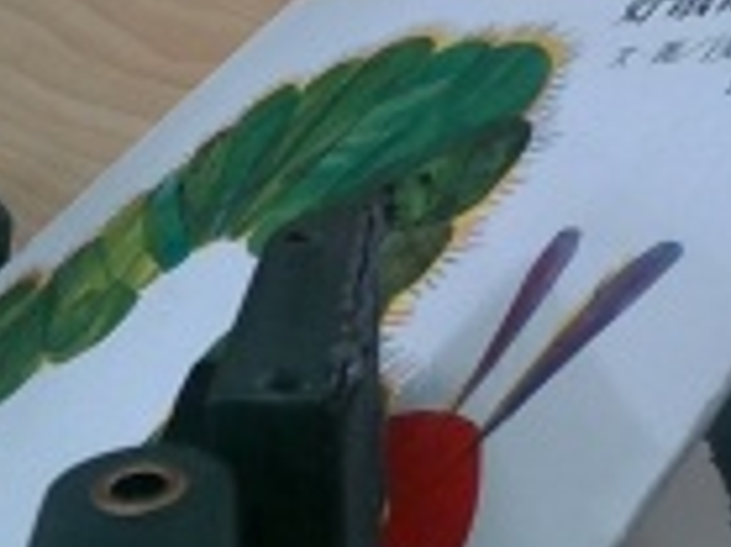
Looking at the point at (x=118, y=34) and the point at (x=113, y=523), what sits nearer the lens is the point at (x=113, y=523).
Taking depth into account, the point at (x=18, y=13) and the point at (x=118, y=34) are 2 inches apart.
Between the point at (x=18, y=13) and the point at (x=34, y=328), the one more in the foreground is the point at (x=34, y=328).
